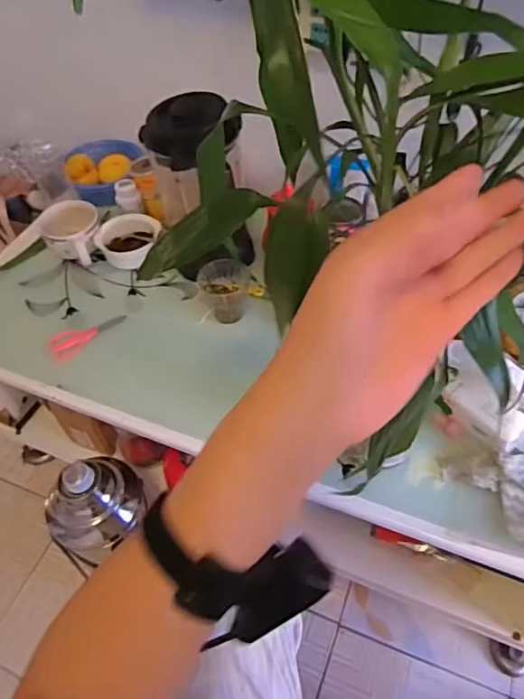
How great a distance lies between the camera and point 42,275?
990mm

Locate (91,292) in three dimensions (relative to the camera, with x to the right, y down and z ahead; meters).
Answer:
(-0.298, -0.100, 0.955)

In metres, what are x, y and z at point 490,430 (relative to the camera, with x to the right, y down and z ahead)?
(0.294, 0.104, 0.703)

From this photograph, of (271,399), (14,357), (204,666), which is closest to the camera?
(271,399)

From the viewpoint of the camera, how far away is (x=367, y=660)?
924mm

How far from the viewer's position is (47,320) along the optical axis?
0.915 meters

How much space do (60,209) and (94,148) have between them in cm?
18.6

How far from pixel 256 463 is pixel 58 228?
85.6 centimetres

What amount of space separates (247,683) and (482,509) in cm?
33.7

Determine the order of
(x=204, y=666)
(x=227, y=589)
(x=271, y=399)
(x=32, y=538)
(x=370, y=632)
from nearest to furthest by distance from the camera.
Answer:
(x=271, y=399) < (x=227, y=589) < (x=204, y=666) < (x=370, y=632) < (x=32, y=538)

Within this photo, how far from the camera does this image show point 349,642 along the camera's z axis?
3.128 ft

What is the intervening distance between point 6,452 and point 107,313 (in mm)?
529

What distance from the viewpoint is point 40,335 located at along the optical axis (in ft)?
2.926

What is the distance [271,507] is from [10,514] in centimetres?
99.7

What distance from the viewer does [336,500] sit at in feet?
2.244

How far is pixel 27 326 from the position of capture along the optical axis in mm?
905

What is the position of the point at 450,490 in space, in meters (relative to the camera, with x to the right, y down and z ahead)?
(0.234, 0.176, 0.678)

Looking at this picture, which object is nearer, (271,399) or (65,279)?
(271,399)

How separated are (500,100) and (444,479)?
1.483 feet

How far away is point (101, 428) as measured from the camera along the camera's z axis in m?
1.002

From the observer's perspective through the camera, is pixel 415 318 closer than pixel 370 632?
Yes

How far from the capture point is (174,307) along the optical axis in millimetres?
909

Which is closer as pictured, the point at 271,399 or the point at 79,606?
the point at 271,399
